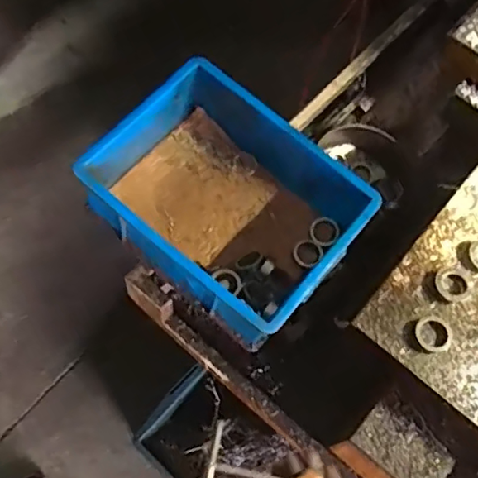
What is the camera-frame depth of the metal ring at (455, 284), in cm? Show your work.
Opposite edges: (434, 285), (473, 285)
Physical span parallel to the image plane ≈ 5.0 cm
Apparent span = 473 - 434 = 39 px
Focal length ≈ 560 px
Distance from the camera = focal length · physical span / apparent span = 560 · 5.0 / 39 = 71.8 cm
